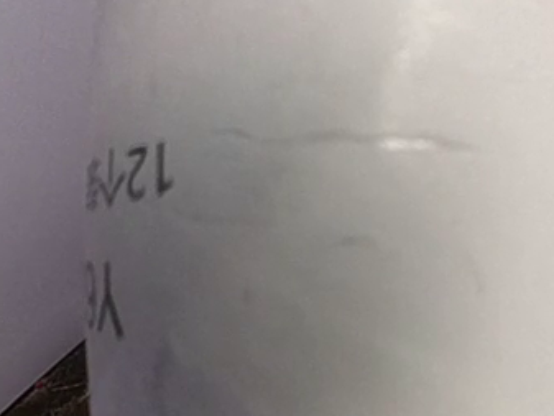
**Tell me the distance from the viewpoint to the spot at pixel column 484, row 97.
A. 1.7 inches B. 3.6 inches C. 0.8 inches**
A

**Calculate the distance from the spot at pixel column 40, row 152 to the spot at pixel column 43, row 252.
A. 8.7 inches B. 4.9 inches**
B

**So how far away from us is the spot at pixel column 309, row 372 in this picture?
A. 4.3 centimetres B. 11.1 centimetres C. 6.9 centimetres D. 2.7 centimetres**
A

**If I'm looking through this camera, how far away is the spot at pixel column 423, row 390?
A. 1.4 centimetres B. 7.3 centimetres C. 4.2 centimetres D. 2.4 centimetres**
C

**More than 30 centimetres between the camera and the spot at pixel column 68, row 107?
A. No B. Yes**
B

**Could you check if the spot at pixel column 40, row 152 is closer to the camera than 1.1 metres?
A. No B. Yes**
B

